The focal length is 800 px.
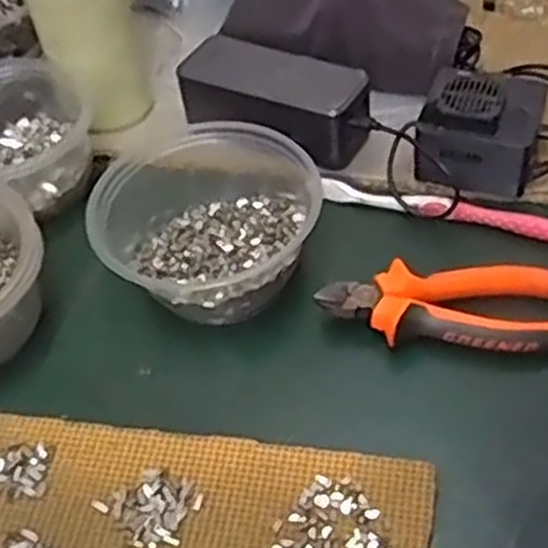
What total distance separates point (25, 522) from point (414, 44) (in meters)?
0.41

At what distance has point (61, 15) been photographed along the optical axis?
22.10 inches

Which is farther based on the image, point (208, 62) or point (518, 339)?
point (208, 62)

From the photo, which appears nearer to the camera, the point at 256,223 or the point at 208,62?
the point at 256,223

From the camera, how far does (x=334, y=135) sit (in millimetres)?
548

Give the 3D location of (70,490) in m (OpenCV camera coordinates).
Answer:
(-0.107, 0.115, 0.428)

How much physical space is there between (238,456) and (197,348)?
3.53 inches

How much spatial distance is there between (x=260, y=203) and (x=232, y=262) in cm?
5.9

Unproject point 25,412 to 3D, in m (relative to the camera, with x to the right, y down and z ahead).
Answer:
(-0.145, 0.082, 0.481)

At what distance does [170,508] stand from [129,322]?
0.14m

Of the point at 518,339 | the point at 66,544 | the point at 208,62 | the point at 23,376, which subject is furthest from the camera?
the point at 208,62

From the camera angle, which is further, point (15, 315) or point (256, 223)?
point (256, 223)

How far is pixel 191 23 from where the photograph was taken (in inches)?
27.29

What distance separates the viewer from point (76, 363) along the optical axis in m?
0.50

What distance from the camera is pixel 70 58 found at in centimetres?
57.8

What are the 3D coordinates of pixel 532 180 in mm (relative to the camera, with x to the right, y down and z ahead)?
(176, -63, 542)

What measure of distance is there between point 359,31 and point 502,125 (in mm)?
145

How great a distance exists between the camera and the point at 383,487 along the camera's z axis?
1.324 ft

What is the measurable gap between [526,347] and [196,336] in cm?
19.9

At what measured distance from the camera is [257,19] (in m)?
0.63

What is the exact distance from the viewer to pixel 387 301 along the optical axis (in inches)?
18.48

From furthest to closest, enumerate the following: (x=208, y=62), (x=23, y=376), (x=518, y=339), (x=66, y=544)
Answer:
(x=208, y=62), (x=23, y=376), (x=518, y=339), (x=66, y=544)

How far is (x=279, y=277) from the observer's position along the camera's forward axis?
0.48 meters
